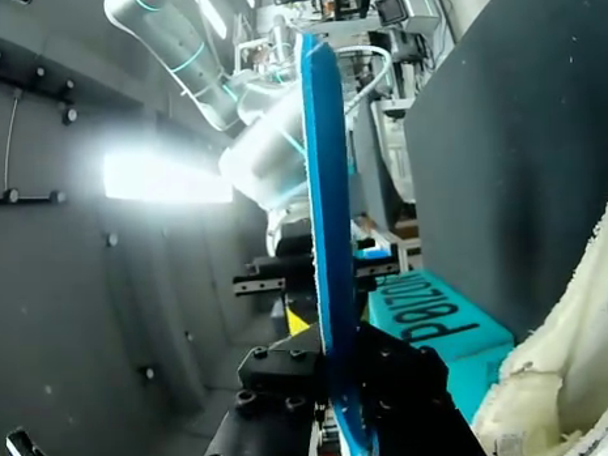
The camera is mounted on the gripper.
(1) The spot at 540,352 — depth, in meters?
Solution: 0.097 m.
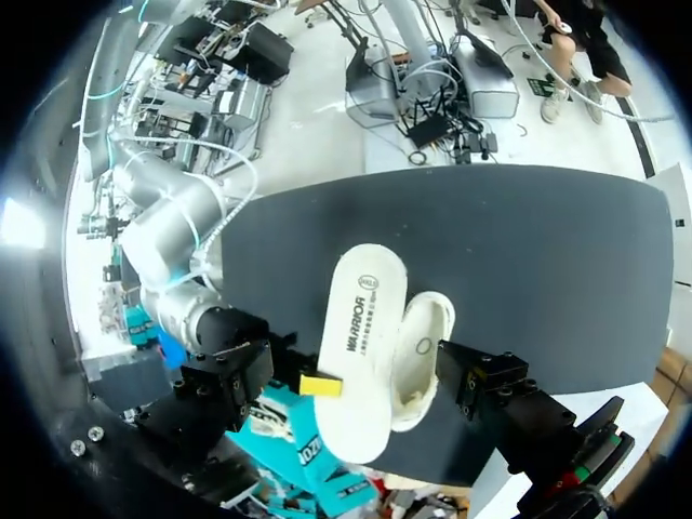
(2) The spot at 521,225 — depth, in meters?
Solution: 0.274 m.
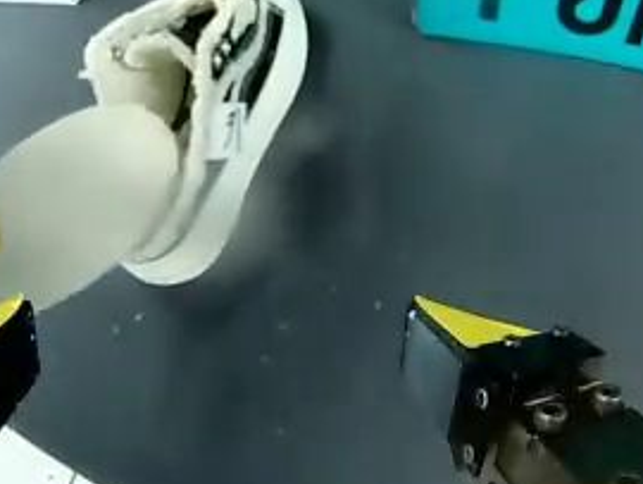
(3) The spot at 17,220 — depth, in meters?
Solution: 0.210 m.
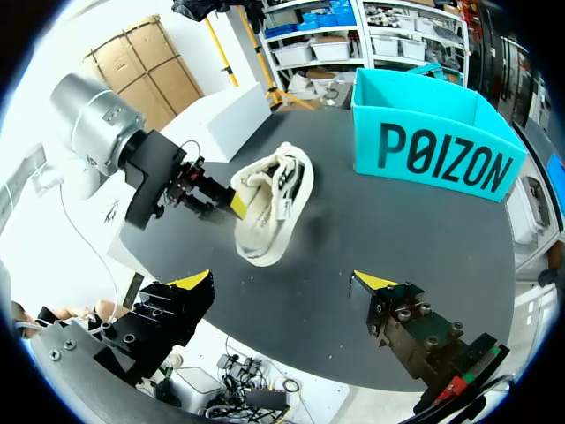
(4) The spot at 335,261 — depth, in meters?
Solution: 0.279 m.
